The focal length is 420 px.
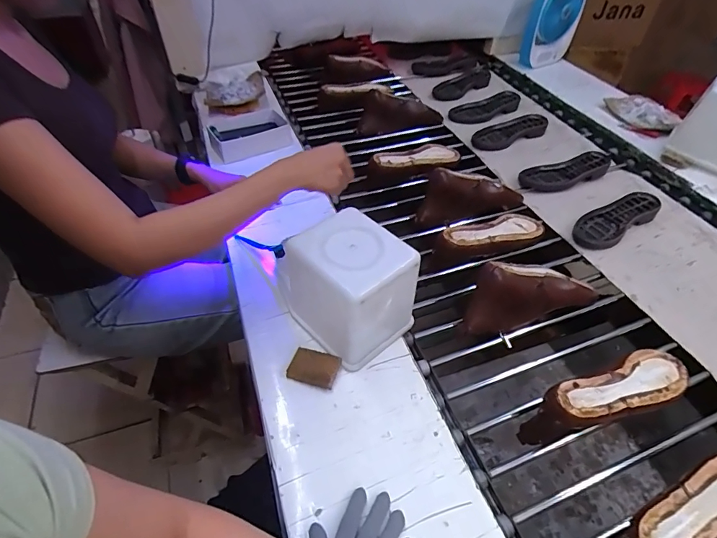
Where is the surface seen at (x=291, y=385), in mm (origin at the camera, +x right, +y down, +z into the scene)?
(-96, 168, 602)

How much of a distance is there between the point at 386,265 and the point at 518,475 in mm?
460

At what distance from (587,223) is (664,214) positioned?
20.8 centimetres

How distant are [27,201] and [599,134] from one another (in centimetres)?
138.5

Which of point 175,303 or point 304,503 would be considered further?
point 175,303

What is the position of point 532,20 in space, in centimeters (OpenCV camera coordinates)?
(58.8, -83.9, 140.9)

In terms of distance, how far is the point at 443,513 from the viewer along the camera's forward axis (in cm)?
49.5

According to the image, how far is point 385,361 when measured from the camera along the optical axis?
632 mm

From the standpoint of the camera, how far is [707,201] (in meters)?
0.980

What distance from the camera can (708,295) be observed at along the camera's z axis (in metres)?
0.793

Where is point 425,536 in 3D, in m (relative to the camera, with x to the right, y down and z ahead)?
(0.076, 0.306, 0.477)

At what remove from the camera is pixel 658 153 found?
1154 millimetres

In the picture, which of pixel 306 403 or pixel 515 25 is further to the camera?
pixel 515 25

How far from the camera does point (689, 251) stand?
883 mm

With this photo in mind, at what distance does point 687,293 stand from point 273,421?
794 mm

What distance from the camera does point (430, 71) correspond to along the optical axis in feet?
5.022

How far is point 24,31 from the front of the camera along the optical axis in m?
0.617

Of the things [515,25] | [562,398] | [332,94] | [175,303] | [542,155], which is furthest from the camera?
[515,25]

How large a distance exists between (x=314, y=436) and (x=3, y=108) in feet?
1.760

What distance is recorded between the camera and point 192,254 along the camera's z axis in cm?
58.6

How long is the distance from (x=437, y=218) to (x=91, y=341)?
0.725 meters

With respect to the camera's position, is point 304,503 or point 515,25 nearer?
point 304,503

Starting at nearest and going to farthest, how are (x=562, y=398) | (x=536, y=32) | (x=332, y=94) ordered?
(x=562, y=398) → (x=332, y=94) → (x=536, y=32)
